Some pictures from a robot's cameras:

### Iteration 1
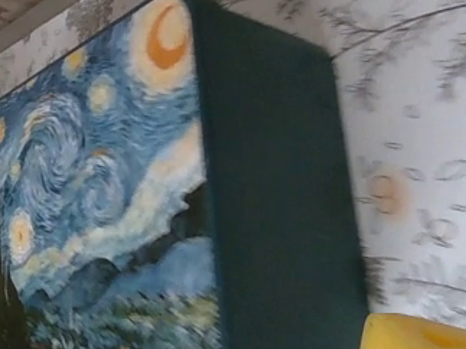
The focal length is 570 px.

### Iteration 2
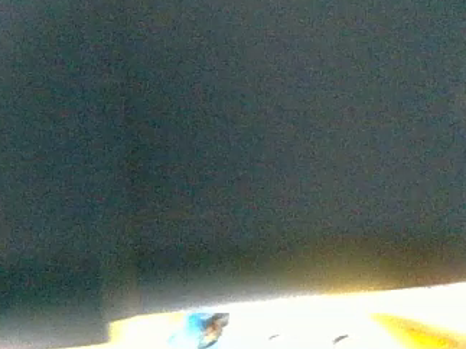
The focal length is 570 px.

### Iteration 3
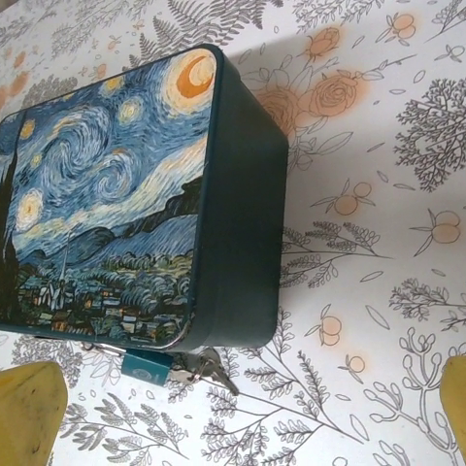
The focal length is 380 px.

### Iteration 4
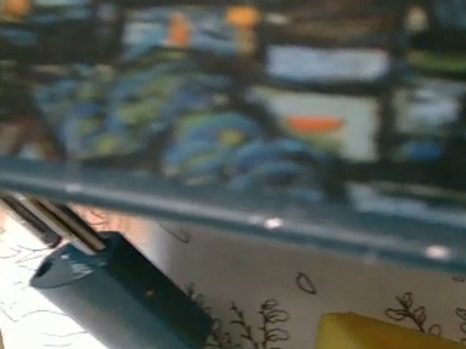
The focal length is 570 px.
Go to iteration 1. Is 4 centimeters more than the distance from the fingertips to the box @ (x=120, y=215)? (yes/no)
no
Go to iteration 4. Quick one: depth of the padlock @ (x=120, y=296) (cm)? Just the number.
9.8
